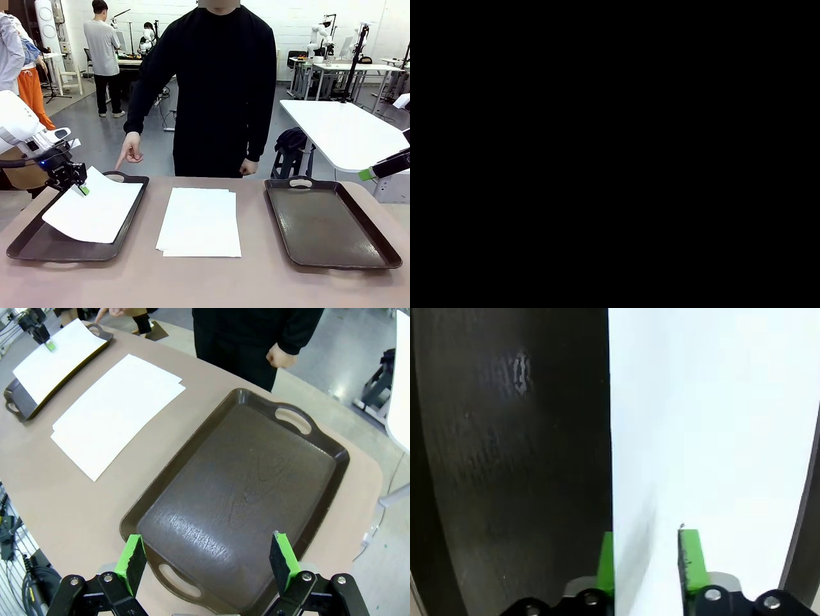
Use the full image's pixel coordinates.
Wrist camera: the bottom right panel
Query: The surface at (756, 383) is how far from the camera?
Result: I'd say 20.9 centimetres.
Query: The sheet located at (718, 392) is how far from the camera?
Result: I'd say 19.8 centimetres.
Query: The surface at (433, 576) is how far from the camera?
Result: I'd say 16.7 centimetres.
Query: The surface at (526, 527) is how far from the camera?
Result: I'd say 18.5 centimetres.
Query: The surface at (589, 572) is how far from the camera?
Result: I'd say 21.3 centimetres.
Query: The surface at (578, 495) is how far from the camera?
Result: I'd say 19.1 centimetres.
